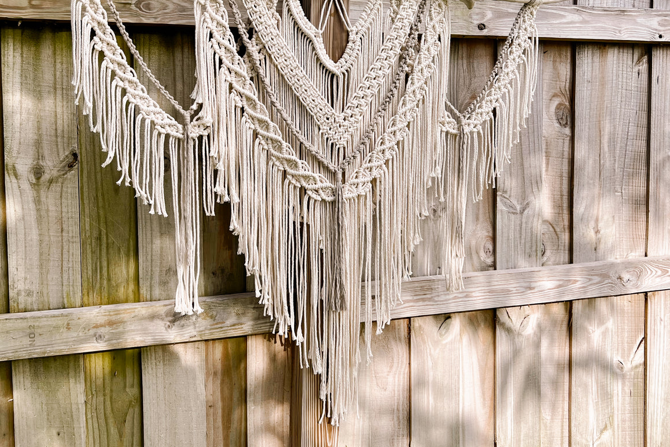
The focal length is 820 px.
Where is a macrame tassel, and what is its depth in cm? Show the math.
Location: (490, 128)
Edge pixels: (447, 287), (532, 2)
Size in the image = sqrt((532 - 447)**2 + (287 - 2)**2) = 297 px
Actual size ~ 59.1 cm
Depth = focal length * actual size / size in the image = 820 * 59.1 / 297 = 163.2 cm
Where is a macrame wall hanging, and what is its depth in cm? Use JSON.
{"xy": [307, 140], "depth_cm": 149.5}
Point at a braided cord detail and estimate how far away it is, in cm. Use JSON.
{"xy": [251, 98], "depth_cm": 144.6}
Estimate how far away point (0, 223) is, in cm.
149.4
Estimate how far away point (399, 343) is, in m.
1.75
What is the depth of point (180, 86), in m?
1.56
